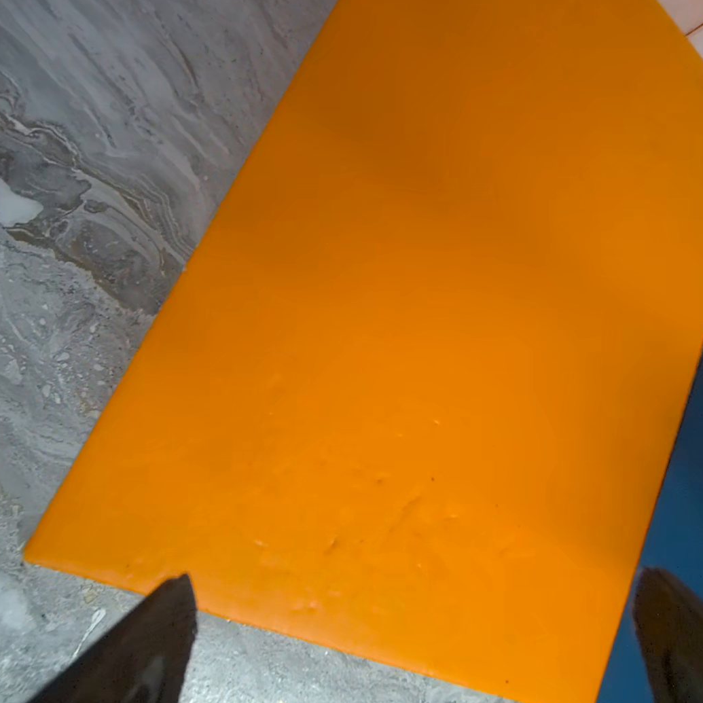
how far is the orange box at [384, 433] off the gripper centerline, left or right? -> left: 12 mm
How far does the arm still need to advance before the fingertips are even with the orange box at [384, 433]? -> roughly 78 mm
